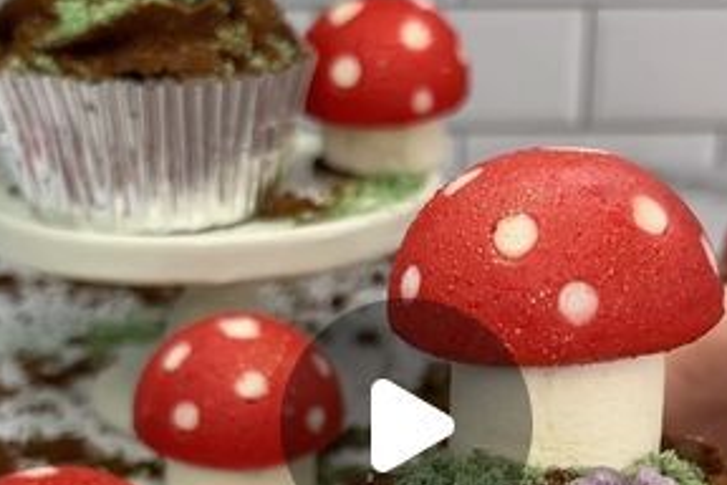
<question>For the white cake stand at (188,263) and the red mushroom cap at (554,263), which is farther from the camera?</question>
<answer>The white cake stand.</answer>
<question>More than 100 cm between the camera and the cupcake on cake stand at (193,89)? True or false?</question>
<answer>False.</answer>
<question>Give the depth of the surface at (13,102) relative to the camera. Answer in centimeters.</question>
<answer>Around 49 cm.</answer>
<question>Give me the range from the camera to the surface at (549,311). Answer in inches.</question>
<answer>Around 13 in.</answer>
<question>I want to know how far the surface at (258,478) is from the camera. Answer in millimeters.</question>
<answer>Around 473 mm.</answer>
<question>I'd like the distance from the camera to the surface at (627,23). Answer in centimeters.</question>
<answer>Around 63 cm.</answer>
